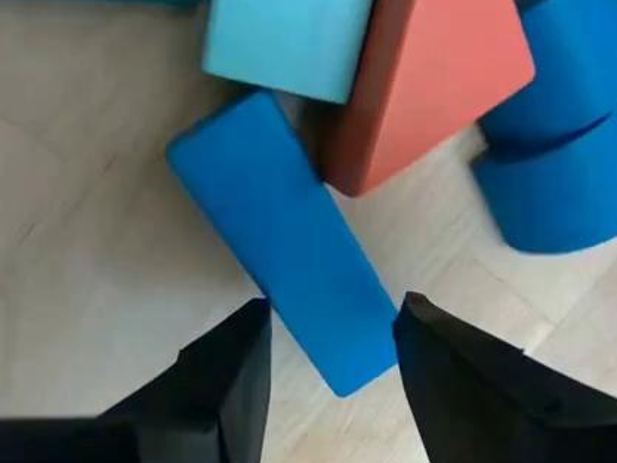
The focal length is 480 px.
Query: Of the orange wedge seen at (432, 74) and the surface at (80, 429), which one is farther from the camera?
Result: the orange wedge seen at (432, 74)
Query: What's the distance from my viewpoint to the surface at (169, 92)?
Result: 0.10 m
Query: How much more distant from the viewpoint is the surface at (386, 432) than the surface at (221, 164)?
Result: 0.06 m
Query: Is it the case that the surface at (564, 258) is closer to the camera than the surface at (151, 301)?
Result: no
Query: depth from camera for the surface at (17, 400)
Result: 0.11 m
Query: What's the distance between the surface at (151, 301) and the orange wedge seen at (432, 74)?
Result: 0.08 m
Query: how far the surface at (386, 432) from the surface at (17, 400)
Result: 0.11 m
